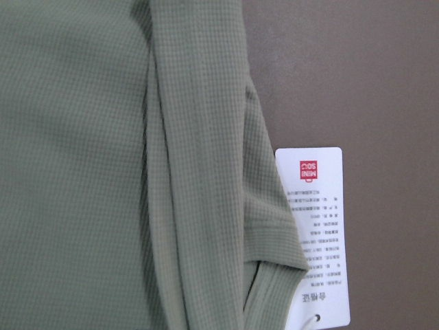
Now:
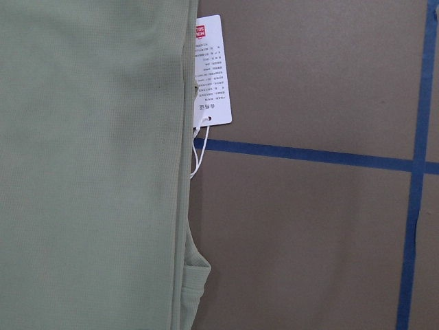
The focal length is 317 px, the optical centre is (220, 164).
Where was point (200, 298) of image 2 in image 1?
out of view
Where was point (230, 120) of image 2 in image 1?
[347, 321]
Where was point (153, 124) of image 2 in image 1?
out of view
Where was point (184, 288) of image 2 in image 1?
out of view
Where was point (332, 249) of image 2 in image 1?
out of view
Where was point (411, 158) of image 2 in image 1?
out of view
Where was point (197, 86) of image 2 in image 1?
[303, 265]
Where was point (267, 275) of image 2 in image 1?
out of view
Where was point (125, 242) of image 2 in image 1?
out of view
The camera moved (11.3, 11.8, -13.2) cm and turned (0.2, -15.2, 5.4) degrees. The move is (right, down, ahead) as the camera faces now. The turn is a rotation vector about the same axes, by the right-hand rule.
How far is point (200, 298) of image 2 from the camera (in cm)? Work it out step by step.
In image 1: out of view, so can't triangulate
Depth by eye ≈ 27.0 cm
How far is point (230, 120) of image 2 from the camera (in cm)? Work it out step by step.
In image 1: (347, 321)
Lens distortion: small
Without the rotation = (347, 321) rotated by (-0.2, 15.2, -5.4) degrees = (478, 330)
Shift in x = 478 - 230 = 248 px
Pixels from centre = 478 - 220 = 258 px
Depth = (focal length * move right - pixels from centre * move ahead) / shift = (317 * 11.3 - 258 * (-13.2)) / 248 = (3582.1 - (-3405.6)) / 248 = 6987.7 / 248 = 28.2 cm
